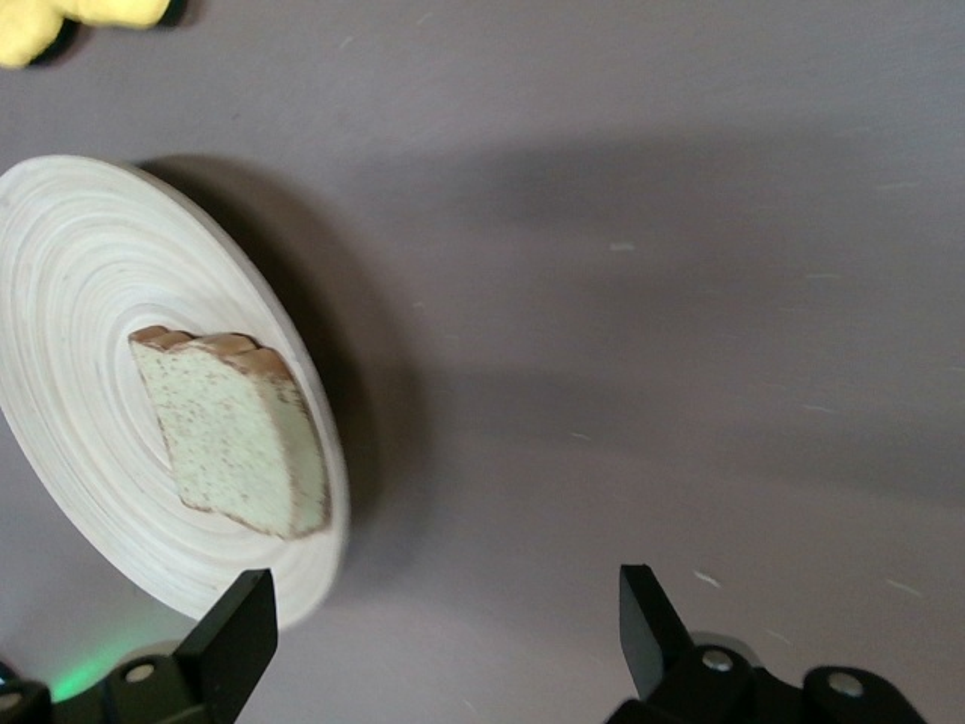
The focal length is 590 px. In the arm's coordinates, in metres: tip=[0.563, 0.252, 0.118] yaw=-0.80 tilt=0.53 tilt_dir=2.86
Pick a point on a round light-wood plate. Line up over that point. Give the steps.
Round light-wood plate: at (109, 255)
Where the gripper would land: (577, 413)
Error right in the picture ≈ -0.265 m
Error up in the picture ≈ 0.058 m
Picture right, in the arm's axes = (cos(yaw), sin(yaw)) = (cos(-0.80), sin(-0.80)) = (0.697, -0.717)
Picture up, in the arm's axes = (-sin(yaw), cos(yaw)) = (0.717, 0.697)
Move = error right × picture right + error up × picture up = -0.265 × (0.697, -0.717) + 0.058 × (0.717, 0.697) = (-0.143, 0.230) m
New position = tip + move = (0.563, 0.252) + (-0.143, 0.230) = (0.420, 0.482) m
Distance to move = √((-0.143)² + 0.230²) = 0.271 m
Already lined up (within 0.02 m)? 0.271 ≥ 0.02, so no
